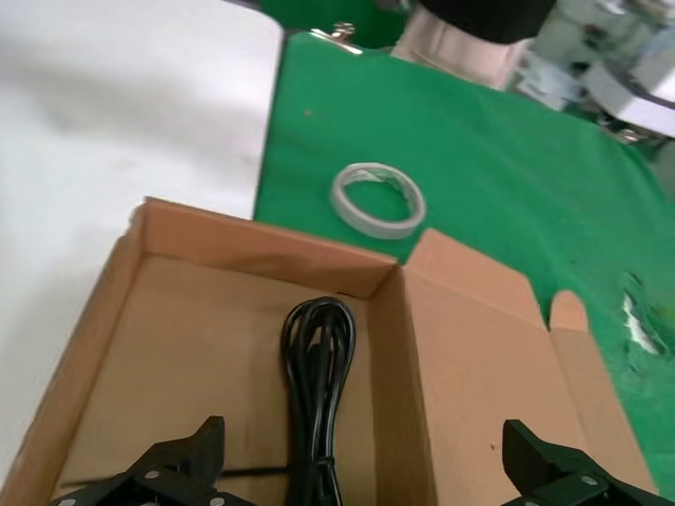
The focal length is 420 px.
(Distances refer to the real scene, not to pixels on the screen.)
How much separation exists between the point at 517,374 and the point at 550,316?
0.106 metres

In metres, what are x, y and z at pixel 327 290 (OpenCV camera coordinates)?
(-0.010, 0.027, 0.327)

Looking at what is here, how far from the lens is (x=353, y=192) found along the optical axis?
0.418m

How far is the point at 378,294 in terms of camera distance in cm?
32.3

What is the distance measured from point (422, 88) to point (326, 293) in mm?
416

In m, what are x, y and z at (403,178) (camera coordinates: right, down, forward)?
(0.067, -0.081, 0.436)

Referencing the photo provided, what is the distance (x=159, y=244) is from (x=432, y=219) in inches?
10.48

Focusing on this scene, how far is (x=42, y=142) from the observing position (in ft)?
1.090

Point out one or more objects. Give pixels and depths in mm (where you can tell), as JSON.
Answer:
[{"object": "box", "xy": [253, 253], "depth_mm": 295}, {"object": "cord", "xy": [316, 352]}]

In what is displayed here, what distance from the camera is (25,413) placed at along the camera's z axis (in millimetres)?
219

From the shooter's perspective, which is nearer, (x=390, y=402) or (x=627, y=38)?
(x=390, y=402)

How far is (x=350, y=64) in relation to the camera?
58.1 cm

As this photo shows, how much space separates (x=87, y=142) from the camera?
347 millimetres

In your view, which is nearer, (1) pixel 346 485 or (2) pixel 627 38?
(1) pixel 346 485

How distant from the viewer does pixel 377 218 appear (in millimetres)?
405

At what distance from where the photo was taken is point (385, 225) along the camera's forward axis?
0.382 meters

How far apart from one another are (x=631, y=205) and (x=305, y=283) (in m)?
0.526

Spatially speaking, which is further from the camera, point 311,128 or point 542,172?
point 542,172
